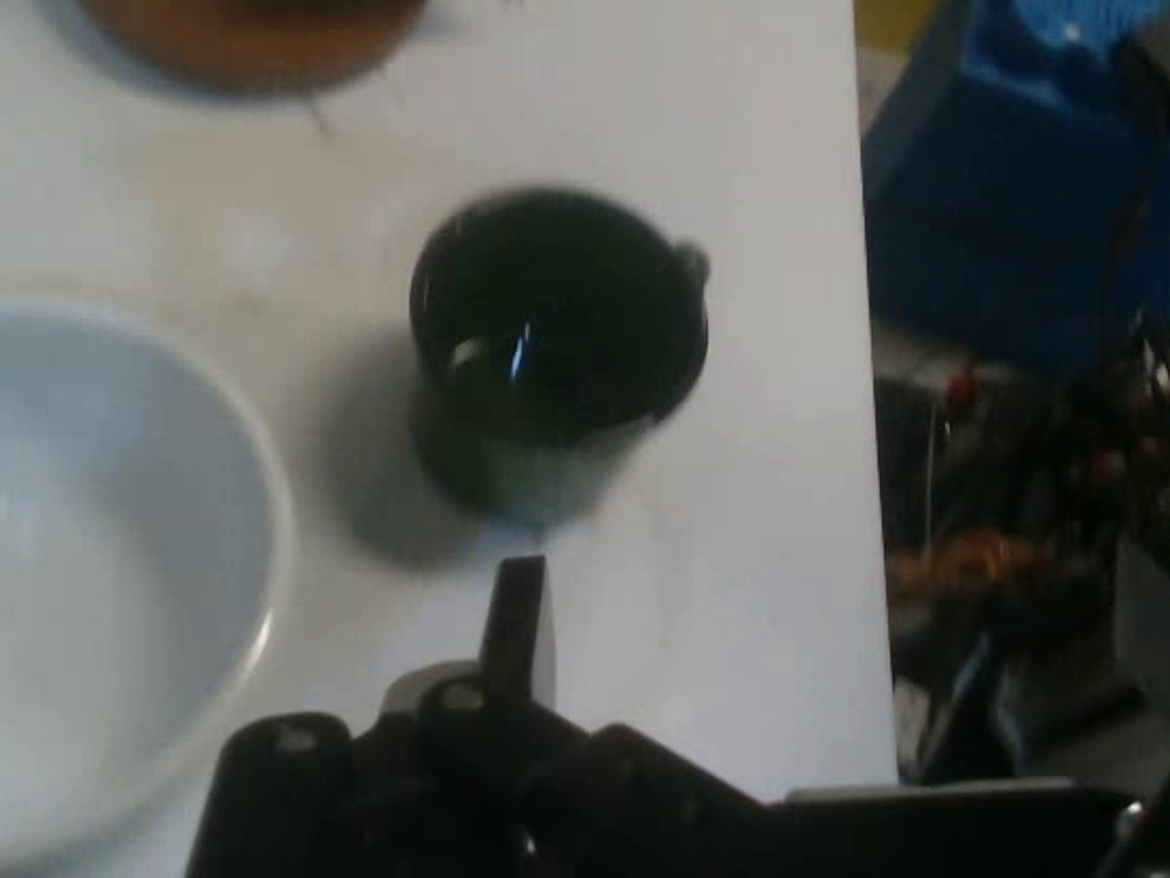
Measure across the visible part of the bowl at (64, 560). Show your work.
True size ≈ 13.4 cm
Edges: (101, 317), (101, 836)
Size in pixels = 836 - 317 = 519 px
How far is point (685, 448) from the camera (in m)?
0.449
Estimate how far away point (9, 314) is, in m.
0.337
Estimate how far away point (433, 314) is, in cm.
37.4
